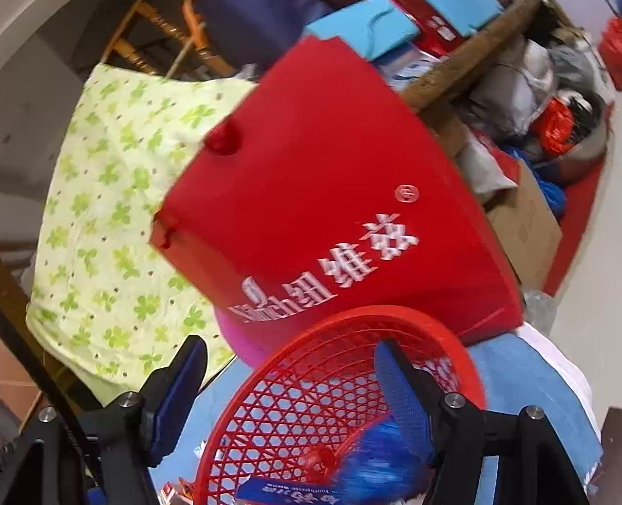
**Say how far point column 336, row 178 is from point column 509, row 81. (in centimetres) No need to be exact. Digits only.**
91

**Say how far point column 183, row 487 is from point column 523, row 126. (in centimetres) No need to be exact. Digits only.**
125

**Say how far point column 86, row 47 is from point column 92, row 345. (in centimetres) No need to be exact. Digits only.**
306

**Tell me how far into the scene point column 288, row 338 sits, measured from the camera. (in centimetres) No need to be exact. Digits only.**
35

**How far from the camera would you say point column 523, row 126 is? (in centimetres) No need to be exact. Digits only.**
72

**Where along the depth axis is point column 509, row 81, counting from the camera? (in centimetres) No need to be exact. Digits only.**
67

